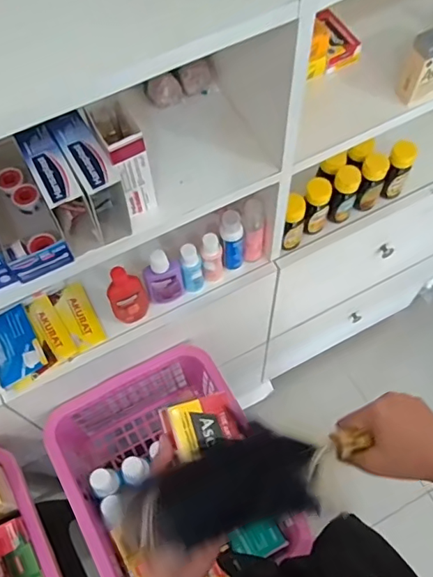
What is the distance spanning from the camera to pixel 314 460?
426mm

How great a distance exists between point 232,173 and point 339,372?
2.916ft

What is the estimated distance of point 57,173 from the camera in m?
0.569

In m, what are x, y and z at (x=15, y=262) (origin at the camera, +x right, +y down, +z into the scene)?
(-0.227, -0.027, 0.584)

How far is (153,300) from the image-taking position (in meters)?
0.825

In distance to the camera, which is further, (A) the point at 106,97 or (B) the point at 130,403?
(B) the point at 130,403

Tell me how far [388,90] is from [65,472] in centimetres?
74.6

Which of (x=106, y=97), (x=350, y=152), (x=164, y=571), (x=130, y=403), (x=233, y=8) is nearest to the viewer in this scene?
(x=164, y=571)

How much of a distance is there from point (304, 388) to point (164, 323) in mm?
687

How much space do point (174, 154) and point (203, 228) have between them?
0.224m

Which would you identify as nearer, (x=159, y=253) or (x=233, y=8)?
(x=233, y=8)

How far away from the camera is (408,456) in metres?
0.433

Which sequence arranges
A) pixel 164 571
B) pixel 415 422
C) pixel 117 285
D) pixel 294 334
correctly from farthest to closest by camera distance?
pixel 294 334 > pixel 117 285 > pixel 415 422 > pixel 164 571

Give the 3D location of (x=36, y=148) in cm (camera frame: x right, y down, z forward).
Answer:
(-19.8, -15.1, 58.5)

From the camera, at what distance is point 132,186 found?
1.974 feet

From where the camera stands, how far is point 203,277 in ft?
2.705

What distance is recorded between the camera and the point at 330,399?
1.431 metres

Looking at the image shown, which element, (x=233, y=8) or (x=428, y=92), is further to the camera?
(x=428, y=92)

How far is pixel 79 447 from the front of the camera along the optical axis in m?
0.933

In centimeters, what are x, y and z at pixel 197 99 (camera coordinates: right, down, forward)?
(-2.5, -25.6, 73.6)

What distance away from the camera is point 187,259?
0.777 metres

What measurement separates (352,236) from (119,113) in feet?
1.721

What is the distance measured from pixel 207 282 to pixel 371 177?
1.026 feet
